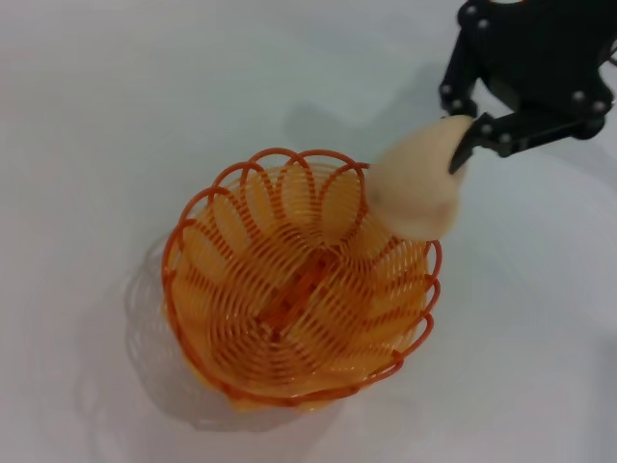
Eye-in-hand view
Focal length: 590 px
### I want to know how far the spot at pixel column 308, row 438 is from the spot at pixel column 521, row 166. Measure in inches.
about 13.1 inches

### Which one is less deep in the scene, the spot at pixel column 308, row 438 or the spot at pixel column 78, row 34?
the spot at pixel column 308, row 438

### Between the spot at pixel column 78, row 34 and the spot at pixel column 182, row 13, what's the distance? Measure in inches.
about 3.7 inches

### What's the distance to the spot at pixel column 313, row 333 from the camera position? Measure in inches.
about 12.5 inches

